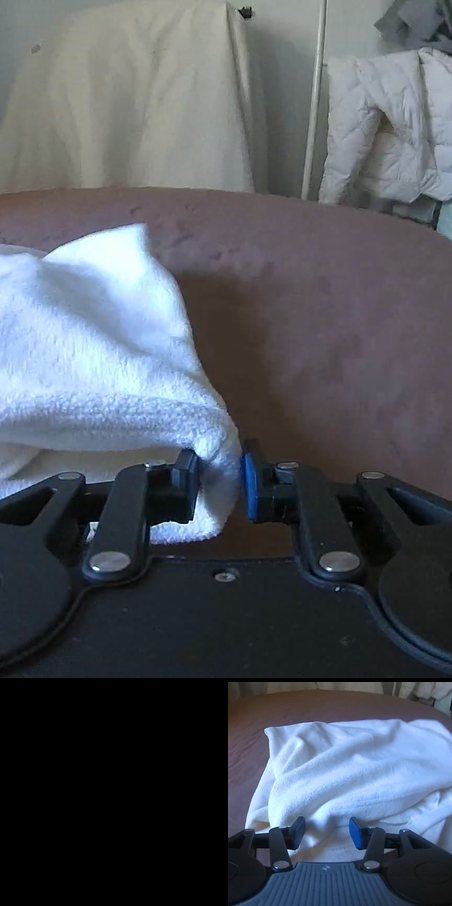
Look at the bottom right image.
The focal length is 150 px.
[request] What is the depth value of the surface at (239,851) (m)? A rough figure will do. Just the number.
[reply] 0.06
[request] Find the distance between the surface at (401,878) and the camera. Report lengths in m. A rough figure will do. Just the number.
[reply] 0.05
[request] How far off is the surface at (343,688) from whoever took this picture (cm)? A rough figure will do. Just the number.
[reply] 91
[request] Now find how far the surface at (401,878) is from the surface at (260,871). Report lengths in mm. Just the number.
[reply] 60
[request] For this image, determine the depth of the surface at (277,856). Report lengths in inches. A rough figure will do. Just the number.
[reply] 3
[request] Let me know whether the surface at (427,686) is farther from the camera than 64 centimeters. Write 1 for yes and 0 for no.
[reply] 1
